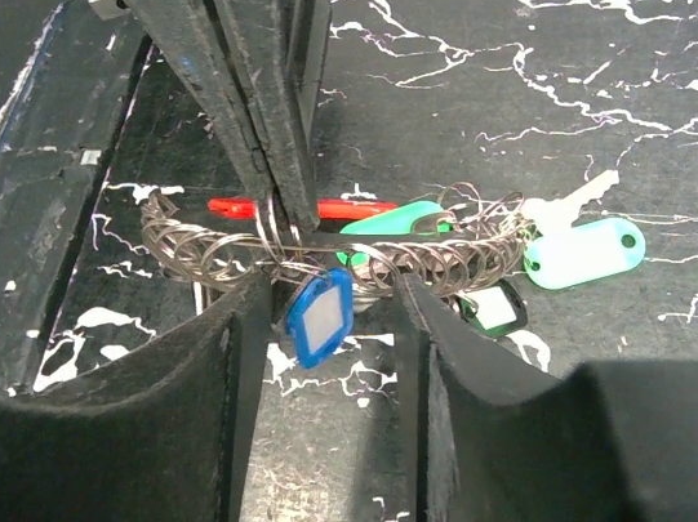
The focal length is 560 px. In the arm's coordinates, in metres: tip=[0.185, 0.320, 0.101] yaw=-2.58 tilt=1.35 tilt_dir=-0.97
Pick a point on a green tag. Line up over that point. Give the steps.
Green tag: at (598, 250)
Where the gripper would land: (330, 287)
Offset right in the image: about 0.095 m
Offset up in the image: about 0.038 m
Image right, in the arm's axes = (cos(yaw), sin(yaw)) = (cos(-2.58), sin(-2.58)) = (-0.846, -0.533)
Image up, in the arm's axes = (-sin(yaw), cos(yaw)) = (0.533, -0.846)
Move = offset right * image right + offset up * image up = 0.095 * (-0.846, -0.533) + 0.038 * (0.533, -0.846) = (-0.060, -0.083) m
Goal = tip + move = (0.185, 0.320) + (-0.060, -0.083) = (0.125, 0.237) m
Length of the move = sqrt((-0.060)^2 + (-0.083)^2) = 0.102 m
Lined up before moving (within 0.02 m)? 0.102 >= 0.02, so no
